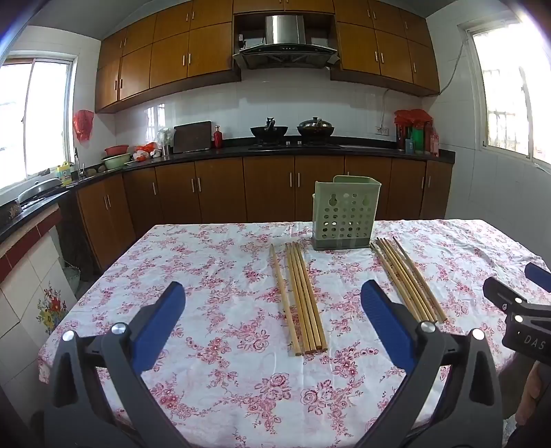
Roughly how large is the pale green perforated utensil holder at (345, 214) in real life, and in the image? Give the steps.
True span ≈ 16.1 cm
Edge pixels: (344, 249), (347, 175)
Span in pixels = √((347 - 344)² + (249 - 175)²) = 74 px
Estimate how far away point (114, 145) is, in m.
1.96
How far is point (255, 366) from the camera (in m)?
0.20
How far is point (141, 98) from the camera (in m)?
1.62
